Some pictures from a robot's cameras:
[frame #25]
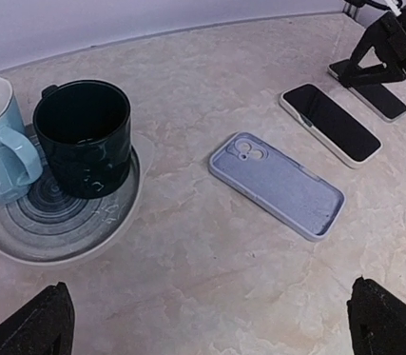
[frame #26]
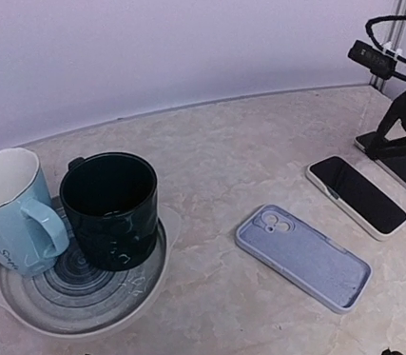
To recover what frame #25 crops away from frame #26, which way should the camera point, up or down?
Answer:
up
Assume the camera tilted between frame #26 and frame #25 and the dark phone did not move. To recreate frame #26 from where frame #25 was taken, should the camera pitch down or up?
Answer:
up
